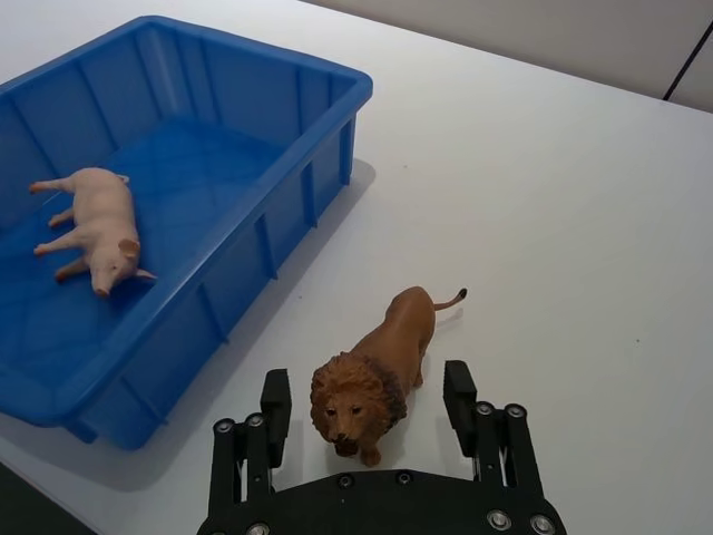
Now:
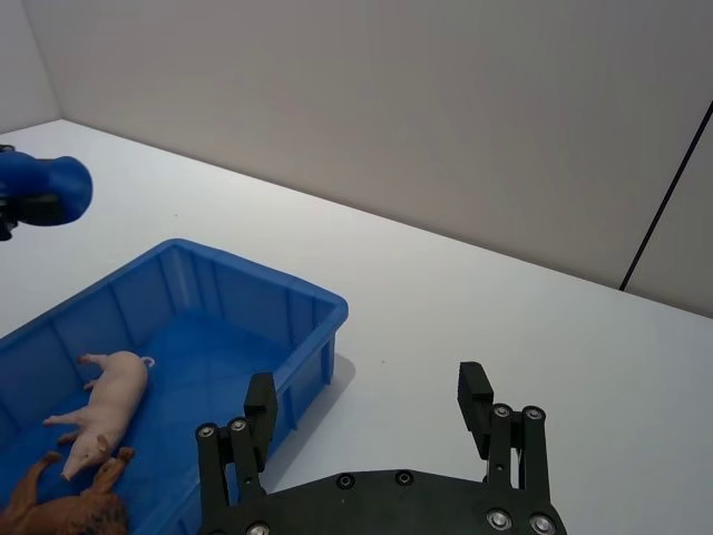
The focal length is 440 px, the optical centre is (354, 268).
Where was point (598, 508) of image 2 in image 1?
[641, 298]
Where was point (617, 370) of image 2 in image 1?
[660, 176]
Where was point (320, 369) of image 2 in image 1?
[338, 166]
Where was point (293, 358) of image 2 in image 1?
[314, 130]
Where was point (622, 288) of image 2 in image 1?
[666, 97]
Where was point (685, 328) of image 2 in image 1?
out of view
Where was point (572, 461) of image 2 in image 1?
[613, 258]
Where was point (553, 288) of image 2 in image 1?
[589, 98]
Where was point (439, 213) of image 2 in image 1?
[461, 15]
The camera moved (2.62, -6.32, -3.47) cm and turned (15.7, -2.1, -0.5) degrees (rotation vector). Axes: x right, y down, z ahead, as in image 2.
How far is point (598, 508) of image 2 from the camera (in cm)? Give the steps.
Match in image 1: (641, 298)
Lens distortion: small
With the camera's turn undone = (641, 298) rotated by (-15.7, 2.1, 0.5) degrees = (682, 430)
Parallax in x = 682 − 598 = 84 px
Pixels from centre = 682 − 354 = 328 px
Depth = (focal length × move right − pixels from centre × move ahead) / parallax = (440 × 2.62 − 328 × (-3.47)) / 84 = (1152.8 − (-1138.16)) / 84 = 2290.96 / 84 = 27.3 cm
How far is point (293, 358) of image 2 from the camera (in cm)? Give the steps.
Match in image 1: (314, 130)
Lens distortion: small
With the camera's turn undone = (314, 130) rotated by (-15.7, 2.1, 0.5) degrees = (332, 255)
Parallax in y = 255 − 358 = -103 px
Pixels from centre = 255 − 268 = -13 px
Depth = (focal length × move down − pixels from centre × move ahead) / parallax = (440 × (-6.32) − (-13) × (-3.47)) / (-103) = (-2780.8 − 45.11) / (-103) = -2825.91 / (-103) = 27.4 cm
